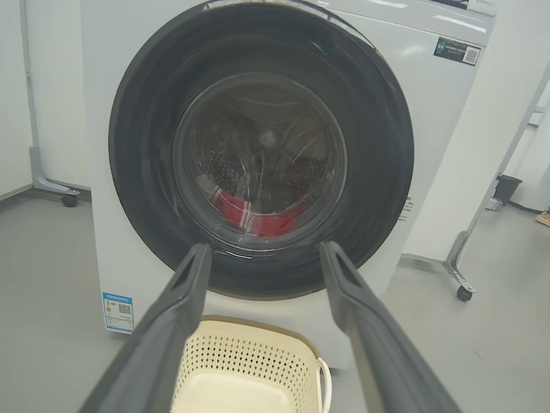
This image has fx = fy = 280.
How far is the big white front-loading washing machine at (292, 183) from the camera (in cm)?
47.4
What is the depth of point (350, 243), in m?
0.468
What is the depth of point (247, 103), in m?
0.462
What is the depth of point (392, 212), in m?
0.437
